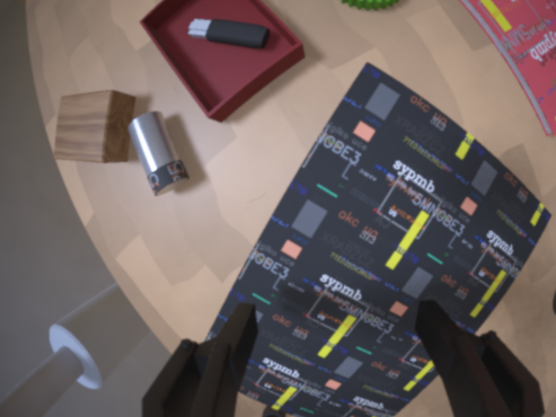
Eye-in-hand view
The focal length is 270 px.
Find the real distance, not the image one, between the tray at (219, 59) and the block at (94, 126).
approx. 98 mm
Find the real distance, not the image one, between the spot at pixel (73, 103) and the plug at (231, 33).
approx. 129 mm
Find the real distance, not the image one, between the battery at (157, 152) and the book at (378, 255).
approx. 146 mm
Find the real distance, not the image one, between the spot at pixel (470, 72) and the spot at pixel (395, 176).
approx. 100 mm
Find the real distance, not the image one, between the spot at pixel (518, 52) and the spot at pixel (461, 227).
approx. 141 mm
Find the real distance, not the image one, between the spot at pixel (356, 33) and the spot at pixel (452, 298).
approx. 185 mm
